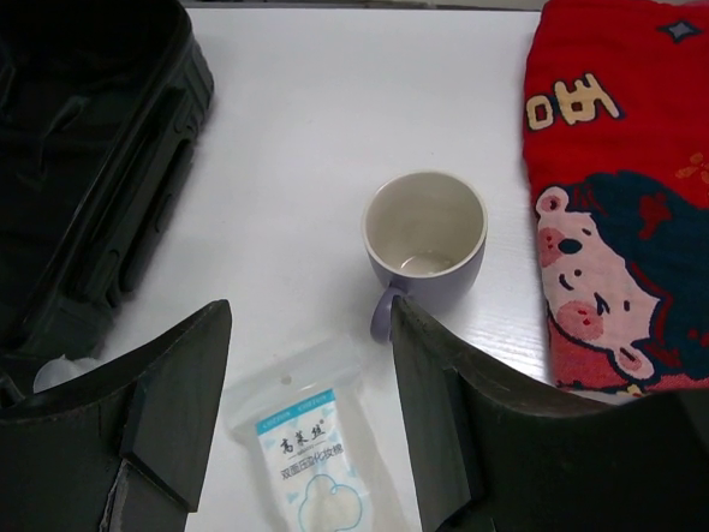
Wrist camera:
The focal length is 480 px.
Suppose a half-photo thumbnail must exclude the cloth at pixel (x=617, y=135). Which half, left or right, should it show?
left
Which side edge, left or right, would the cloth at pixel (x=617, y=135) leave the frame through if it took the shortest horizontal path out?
right
